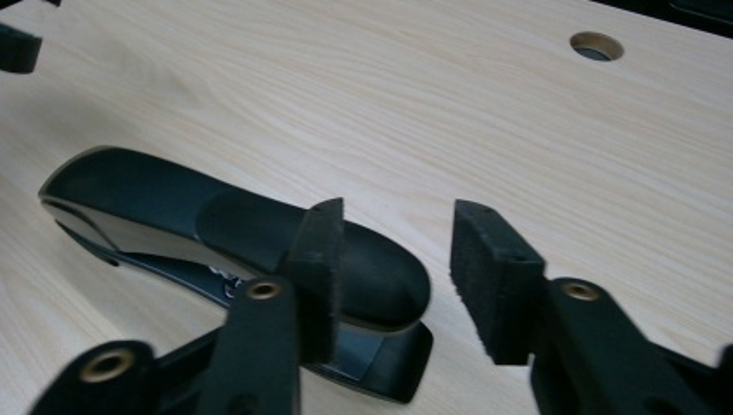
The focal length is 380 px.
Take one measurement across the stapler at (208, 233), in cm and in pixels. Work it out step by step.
True size ≈ 21.5 cm
Opposite edges: (66, 162), (431, 345)
Size in the image = √((431 - 66)² + (345 - 162)²) = 408 px
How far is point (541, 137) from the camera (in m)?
0.293
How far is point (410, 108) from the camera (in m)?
0.313
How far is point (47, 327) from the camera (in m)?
0.213
